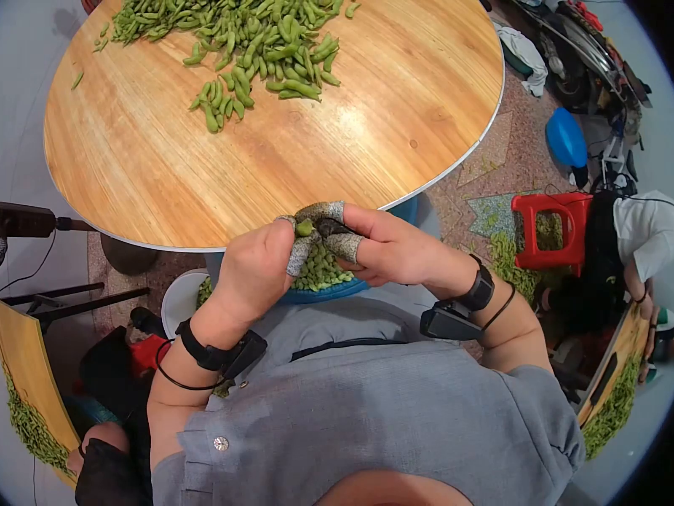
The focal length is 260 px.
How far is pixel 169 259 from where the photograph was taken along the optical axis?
1.006 metres

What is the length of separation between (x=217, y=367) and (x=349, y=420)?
0.540ft

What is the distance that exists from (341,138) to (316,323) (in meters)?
0.242

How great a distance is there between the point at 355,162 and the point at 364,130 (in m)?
0.049

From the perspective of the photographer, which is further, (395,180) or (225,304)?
(395,180)

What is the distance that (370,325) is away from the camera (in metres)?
0.327

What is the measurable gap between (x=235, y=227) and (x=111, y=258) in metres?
1.229

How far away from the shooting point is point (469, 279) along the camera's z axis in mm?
235

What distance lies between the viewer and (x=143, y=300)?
99.6 cm

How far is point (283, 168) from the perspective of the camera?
30.5 centimetres

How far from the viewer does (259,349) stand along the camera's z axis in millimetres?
300

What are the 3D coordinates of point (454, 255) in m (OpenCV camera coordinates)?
(0.115, 0.004, 0.234)

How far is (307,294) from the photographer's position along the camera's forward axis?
0.471m

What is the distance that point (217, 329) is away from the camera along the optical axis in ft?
0.762

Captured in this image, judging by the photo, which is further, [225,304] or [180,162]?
[180,162]

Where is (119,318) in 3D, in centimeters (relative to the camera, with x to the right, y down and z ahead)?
(-114.7, 37.2, 98.7)

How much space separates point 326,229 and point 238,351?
180 mm

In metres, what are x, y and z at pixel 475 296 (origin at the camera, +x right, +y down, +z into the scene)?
(0.146, 0.046, 0.240)

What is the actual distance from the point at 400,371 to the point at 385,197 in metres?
0.210

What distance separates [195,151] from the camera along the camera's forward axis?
290mm

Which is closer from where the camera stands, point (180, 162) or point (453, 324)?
point (453, 324)
